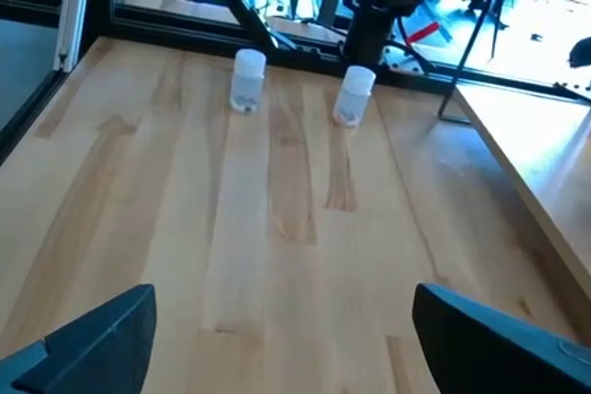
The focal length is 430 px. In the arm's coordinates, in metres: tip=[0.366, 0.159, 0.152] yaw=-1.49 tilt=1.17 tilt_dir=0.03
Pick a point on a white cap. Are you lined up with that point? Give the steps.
White cap: at (250, 59)
Going straight down, the gripper lands: below the picture
Offset right in the picture ≈ -0.010 m
Offset up in the picture ≈ 0.390 m
Picture right, in the arm's axes = (cos(yaw), sin(yaw)) = (cos(-1.49), sin(-1.49)) = (0.081, -0.997)
Picture up, in the arm's axes = (-sin(yaw), cos(yaw)) = (0.997, 0.081)
Move = offset right × picture right + offset up × picture up = -0.010 × (0.081, -0.997) + 0.390 × (0.997, 0.081) = (0.388, 0.042) m
New position = tip + move = (0.366, 0.159) + (0.388, 0.042) = (0.754, 0.201) m
Length of the move = √(0.388² + 0.042²) = 0.390 m
Lined up (within 0.02 m)? 0.390 ≥ 0.02, so no
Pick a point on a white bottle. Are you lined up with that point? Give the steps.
White bottle: at (358, 81)
Going straight down, the gripper lands: below the picture
Offset right in the picture ≈ 0.110 m
Offset up in the picture ≈ 0.392 m
Picture right, in the arm's axes = (cos(yaw), sin(yaw)) = (cos(-1.49), sin(-1.49)) = (0.081, -0.997)
Picture up, in the arm's axes = (-sin(yaw), cos(yaw)) = (0.997, 0.081)
Move = offset right × picture right + offset up × picture up = 0.110 × (0.081, -0.997) + 0.392 × (0.997, 0.081) = (0.400, -0.078) m
New position = tip + move = (0.366, 0.159) + (0.400, -0.078) = (0.766, 0.081) m
Length of the move = √(0.400² + (-0.078)²) = 0.408 m
Lined up (within 0.02 m)? 0.408 ≥ 0.02, so no
